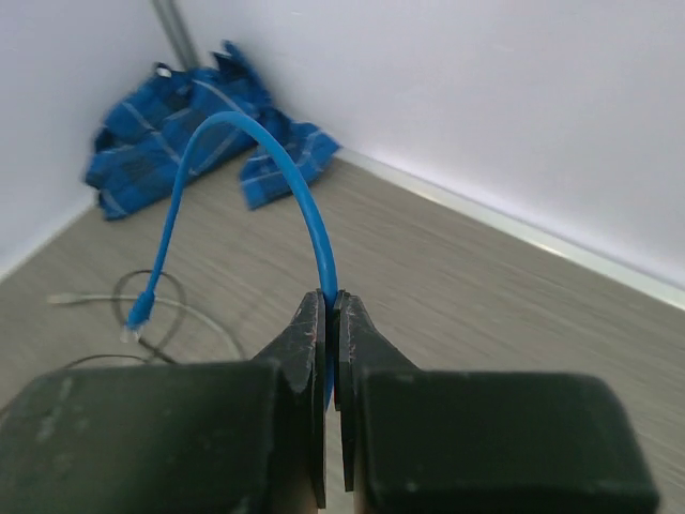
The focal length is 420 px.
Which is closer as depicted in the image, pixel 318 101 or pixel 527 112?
pixel 527 112

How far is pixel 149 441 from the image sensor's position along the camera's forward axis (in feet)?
0.101

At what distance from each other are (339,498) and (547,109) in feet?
1.304

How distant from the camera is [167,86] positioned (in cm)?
61.5

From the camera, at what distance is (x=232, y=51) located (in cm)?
57.8

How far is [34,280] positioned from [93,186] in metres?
0.140

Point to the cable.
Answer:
(289,171)

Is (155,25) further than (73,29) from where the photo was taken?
Yes

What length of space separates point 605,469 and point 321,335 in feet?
0.265

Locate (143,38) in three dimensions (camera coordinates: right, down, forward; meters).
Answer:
(-0.299, -0.326, 0.619)

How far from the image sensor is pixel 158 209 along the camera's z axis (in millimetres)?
576

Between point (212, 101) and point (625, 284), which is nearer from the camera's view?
point (625, 284)

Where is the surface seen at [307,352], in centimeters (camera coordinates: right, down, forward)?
(-0.8, 2.1, 9.1)

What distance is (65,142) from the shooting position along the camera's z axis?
1.959 feet

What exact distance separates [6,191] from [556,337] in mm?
707

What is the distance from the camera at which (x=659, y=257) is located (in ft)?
1.414

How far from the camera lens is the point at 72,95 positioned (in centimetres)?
57.7

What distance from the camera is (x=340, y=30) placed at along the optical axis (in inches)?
18.25
